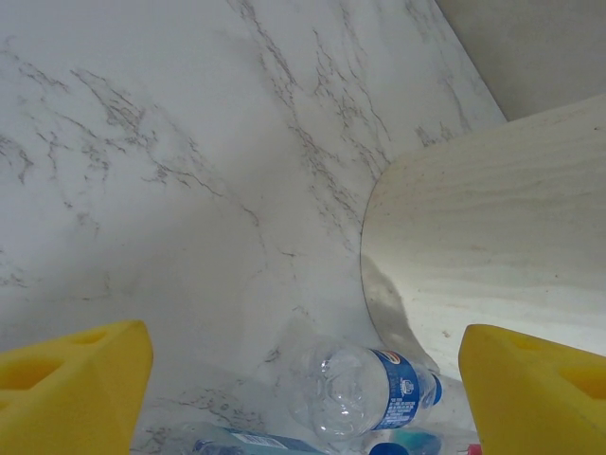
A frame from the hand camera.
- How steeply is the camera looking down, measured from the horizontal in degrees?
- roughly 49°
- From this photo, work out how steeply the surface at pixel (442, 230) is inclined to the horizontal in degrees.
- roughly 85°
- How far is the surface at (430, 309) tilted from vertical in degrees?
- roughly 4°
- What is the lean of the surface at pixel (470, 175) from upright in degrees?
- roughly 4°
